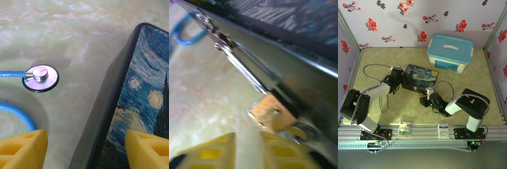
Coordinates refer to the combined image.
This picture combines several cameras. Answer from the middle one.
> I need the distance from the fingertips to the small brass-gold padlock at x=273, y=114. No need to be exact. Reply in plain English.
About 1 in from the small brass-gold padlock at x=273, y=114.
